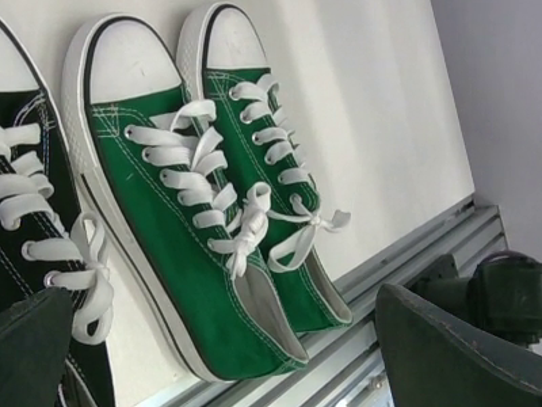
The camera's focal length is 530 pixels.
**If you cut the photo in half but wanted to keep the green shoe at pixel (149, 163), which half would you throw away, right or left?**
right

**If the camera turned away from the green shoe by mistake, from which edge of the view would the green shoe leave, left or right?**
left

